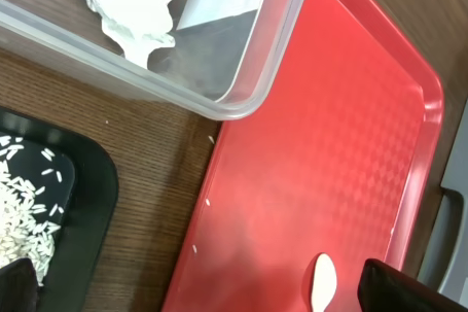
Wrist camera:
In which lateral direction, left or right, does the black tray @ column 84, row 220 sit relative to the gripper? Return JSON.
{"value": "left"}

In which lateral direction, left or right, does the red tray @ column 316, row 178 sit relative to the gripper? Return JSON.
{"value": "right"}

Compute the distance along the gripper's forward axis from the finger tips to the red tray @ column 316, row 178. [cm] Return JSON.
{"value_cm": 18.6}

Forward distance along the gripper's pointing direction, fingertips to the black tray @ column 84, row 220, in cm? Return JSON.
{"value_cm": 6.9}

